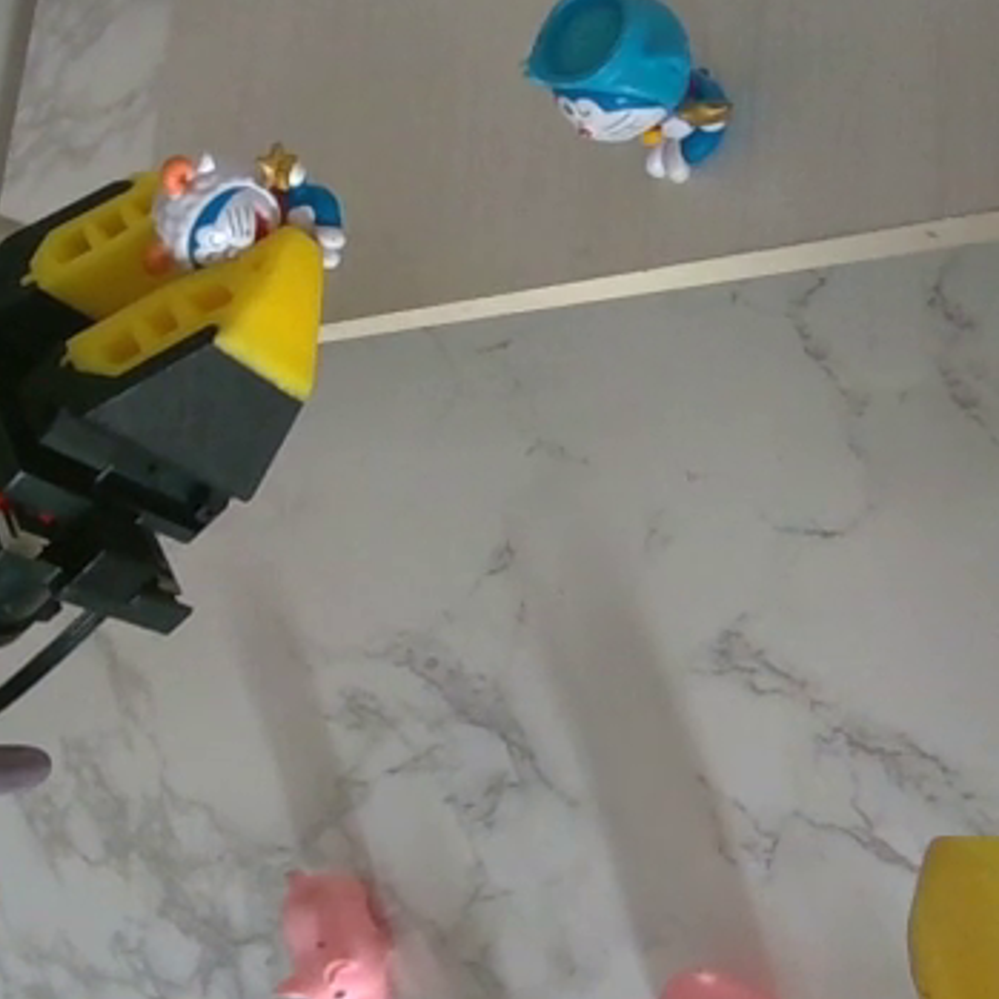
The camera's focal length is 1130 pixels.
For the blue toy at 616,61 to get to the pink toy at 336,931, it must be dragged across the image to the left.
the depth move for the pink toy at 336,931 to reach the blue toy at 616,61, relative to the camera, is closer
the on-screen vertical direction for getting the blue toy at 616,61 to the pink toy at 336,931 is down
